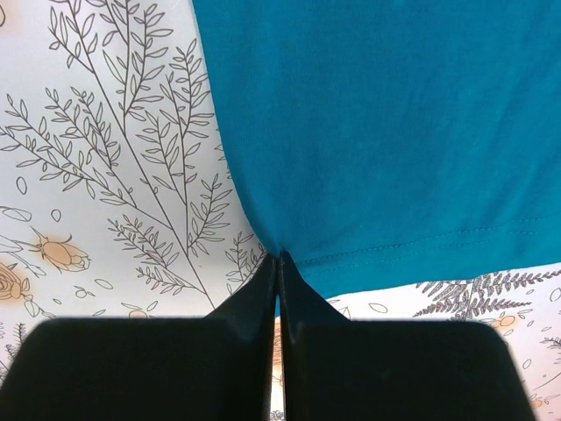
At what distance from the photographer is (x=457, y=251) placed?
154 millimetres

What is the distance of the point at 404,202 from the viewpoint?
0.451 feet

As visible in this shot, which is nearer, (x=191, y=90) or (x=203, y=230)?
(x=191, y=90)

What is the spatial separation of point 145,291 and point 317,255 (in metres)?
0.082

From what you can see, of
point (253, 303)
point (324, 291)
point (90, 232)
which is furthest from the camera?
point (324, 291)

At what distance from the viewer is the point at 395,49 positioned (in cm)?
10.5

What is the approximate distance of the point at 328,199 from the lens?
0.135m

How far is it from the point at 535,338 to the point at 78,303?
0.816 feet

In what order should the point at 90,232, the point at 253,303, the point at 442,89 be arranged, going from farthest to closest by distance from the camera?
the point at 90,232, the point at 442,89, the point at 253,303

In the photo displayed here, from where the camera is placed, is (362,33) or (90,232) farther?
(90,232)

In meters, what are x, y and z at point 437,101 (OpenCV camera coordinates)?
(0.053, -0.038, 0.115)

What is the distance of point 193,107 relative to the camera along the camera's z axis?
111mm

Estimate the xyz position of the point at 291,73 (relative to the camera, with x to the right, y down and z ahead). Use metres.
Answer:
(0.003, -0.044, 0.108)

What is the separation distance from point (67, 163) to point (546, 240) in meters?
0.198

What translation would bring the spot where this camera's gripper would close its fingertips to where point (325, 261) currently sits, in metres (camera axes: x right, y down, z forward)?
(0.021, 0.002, 0.003)

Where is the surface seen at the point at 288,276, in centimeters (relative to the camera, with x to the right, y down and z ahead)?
(0.3, 2.0, 11.2)

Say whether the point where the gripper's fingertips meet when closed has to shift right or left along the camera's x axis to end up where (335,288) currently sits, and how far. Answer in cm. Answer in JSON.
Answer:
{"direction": "right", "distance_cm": 2.7}

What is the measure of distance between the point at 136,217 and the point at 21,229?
1.85 inches

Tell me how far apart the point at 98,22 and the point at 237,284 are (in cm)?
11.2

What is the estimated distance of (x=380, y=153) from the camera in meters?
0.125

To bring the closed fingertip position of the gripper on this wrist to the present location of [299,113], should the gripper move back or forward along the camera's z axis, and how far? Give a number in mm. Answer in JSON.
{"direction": "back", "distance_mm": 33}

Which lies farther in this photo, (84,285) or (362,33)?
(84,285)

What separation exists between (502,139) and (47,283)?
19.8 centimetres

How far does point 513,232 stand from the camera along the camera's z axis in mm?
149

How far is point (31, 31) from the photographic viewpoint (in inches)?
3.79

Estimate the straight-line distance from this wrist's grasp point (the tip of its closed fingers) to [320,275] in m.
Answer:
0.022

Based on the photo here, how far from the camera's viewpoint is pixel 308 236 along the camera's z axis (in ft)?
0.470
